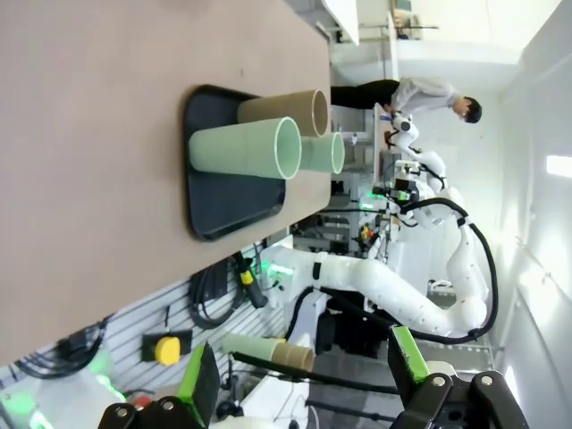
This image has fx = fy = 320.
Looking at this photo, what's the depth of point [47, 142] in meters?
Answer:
0.27 m
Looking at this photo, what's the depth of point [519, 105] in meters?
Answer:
3.41 m
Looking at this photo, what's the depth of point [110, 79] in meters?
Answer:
0.34 m
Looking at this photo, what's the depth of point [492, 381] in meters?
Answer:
0.08 m
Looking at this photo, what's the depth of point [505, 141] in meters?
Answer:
4.21 m
